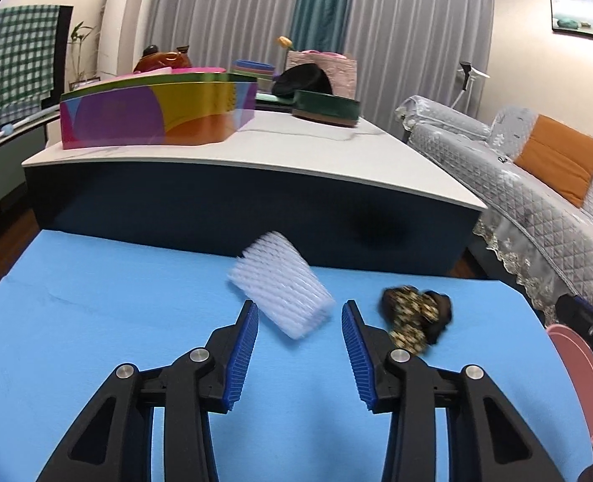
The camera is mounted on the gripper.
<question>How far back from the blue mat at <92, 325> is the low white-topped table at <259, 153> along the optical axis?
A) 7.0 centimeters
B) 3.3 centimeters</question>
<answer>A) 7.0 centimeters</answer>
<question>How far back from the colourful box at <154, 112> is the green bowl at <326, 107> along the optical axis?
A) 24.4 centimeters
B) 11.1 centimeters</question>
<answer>A) 24.4 centimeters</answer>
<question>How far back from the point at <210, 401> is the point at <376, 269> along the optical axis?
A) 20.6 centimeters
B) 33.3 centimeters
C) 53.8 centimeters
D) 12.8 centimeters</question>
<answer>A) 20.6 centimeters</answer>
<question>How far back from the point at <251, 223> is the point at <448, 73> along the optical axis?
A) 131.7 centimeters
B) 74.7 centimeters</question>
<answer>A) 131.7 centimeters</answer>
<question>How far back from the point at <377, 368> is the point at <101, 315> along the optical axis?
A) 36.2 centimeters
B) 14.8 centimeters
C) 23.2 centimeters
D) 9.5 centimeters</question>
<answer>D) 9.5 centimeters</answer>
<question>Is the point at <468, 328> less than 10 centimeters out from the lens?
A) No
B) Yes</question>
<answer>A) No</answer>
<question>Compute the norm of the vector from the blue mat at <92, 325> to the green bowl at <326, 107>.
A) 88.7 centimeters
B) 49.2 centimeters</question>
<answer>B) 49.2 centimeters</answer>
